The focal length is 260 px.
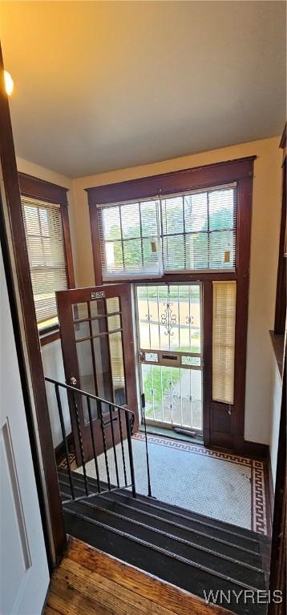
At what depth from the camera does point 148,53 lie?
1287mm

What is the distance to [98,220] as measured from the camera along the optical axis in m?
3.09

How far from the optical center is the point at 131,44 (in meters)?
1.23

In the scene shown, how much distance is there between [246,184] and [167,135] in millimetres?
865

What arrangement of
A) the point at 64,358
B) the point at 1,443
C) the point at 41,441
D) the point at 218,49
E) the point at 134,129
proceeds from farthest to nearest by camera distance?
the point at 64,358 > the point at 134,129 > the point at 218,49 > the point at 41,441 > the point at 1,443

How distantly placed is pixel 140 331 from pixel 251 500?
2.04 metres

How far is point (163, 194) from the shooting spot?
2.76 meters

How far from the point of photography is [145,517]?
1858 millimetres

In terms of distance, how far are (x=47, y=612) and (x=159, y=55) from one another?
252 centimetres

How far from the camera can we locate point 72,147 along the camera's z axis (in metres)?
2.26

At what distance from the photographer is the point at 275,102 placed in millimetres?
1739

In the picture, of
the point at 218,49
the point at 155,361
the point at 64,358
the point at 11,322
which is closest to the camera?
the point at 11,322

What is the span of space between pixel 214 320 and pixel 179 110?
191cm

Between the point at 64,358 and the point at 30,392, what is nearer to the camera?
the point at 30,392

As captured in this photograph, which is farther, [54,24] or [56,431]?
[56,431]

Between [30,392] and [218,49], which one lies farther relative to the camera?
[218,49]

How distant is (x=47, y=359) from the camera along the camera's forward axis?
2.66 meters

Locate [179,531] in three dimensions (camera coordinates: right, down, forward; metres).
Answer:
(0.24, 1.51, 1.74)

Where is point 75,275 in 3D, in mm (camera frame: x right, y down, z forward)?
(-850, -398, 3236)

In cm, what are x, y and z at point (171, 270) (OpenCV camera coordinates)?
(31, -42, 288)

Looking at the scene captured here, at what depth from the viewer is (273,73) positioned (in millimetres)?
1463

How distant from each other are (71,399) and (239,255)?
6.86ft

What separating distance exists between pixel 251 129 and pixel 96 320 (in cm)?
225
